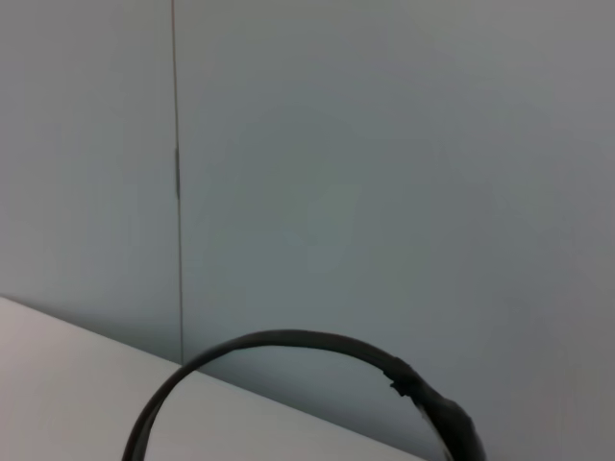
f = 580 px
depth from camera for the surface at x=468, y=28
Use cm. Its depth is about 37.1 centimetres.
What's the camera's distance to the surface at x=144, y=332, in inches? 23.5 inches, roughly.
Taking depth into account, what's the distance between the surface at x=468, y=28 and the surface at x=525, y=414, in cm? It comes to 25.7 centimetres.
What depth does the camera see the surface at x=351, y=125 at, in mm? Estimated at 430 millimetres.
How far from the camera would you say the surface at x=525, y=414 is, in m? It's 0.395 metres away.
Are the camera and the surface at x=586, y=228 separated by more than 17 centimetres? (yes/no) Yes
